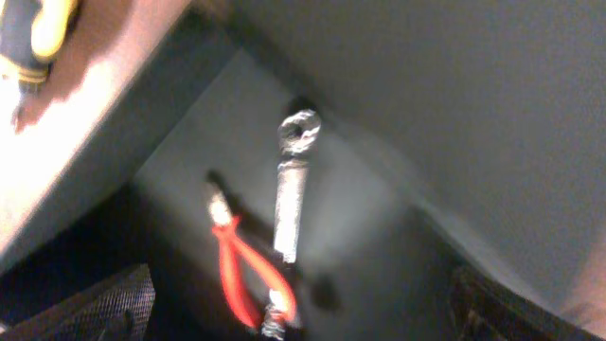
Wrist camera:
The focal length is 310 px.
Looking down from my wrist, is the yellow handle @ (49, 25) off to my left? Yes.
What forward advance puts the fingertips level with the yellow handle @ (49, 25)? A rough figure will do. 12 cm.
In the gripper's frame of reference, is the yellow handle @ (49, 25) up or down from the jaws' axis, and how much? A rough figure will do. Up 7 cm.
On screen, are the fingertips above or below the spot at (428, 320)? Above.
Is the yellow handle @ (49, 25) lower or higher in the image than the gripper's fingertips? Higher.
